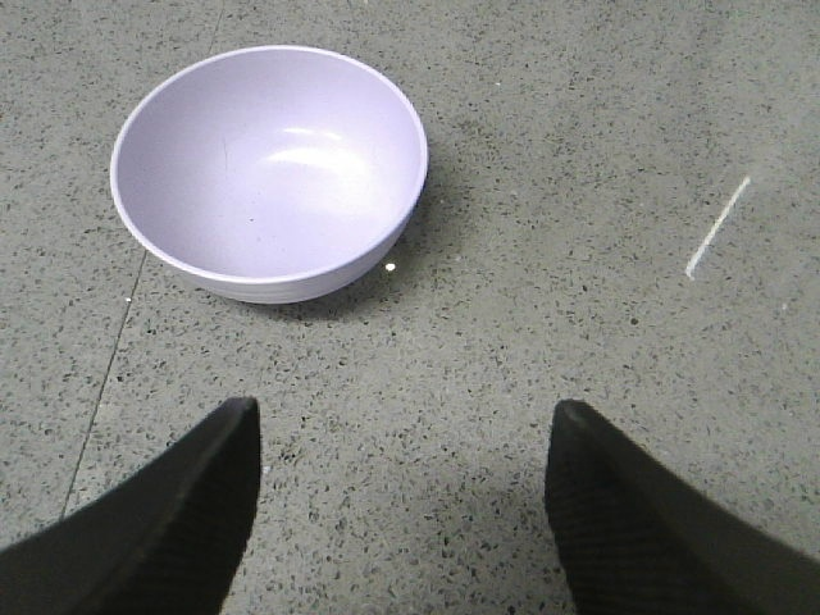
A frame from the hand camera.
Measured left/right from the fingertips, the bowl sits 6.9 cm left.
Moving straight along its axis, the tool tip reaches the level of the bowl after 22.4 cm.
For the jaws to point directly at the bowl, the camera frame direction is up.
